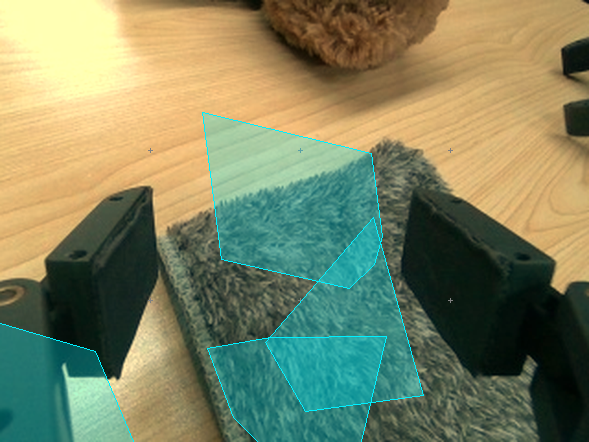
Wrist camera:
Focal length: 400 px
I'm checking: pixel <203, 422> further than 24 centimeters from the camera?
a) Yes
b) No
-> b
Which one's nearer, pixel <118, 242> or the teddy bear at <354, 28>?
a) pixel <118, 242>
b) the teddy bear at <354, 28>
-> a
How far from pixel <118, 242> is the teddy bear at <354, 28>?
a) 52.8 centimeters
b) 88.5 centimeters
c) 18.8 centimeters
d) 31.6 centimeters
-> c
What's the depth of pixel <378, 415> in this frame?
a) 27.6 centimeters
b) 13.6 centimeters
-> b
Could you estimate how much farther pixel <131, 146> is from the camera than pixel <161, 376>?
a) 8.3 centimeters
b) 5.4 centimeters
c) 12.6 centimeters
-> b
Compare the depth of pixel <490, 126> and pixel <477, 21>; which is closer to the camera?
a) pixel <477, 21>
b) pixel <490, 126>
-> b
